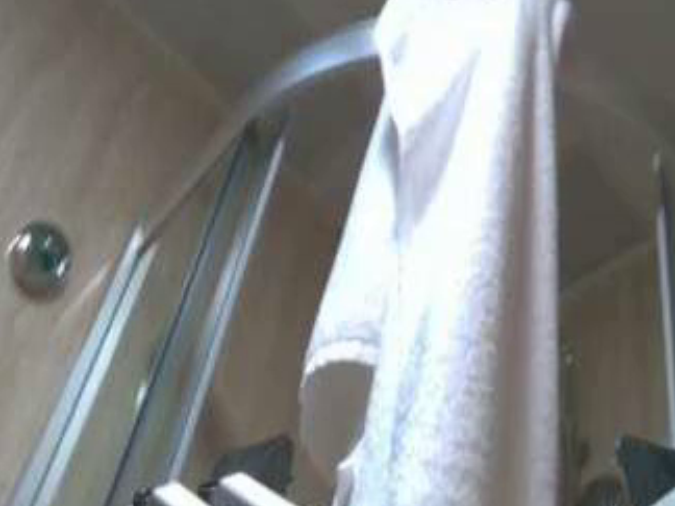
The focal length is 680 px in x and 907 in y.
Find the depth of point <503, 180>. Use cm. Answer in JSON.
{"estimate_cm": 55.7}
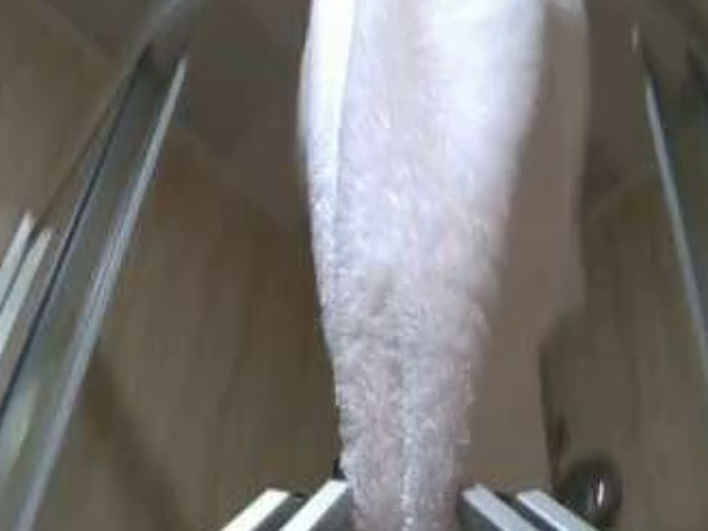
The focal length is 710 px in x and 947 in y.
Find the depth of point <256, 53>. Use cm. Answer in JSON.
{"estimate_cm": 124.1}
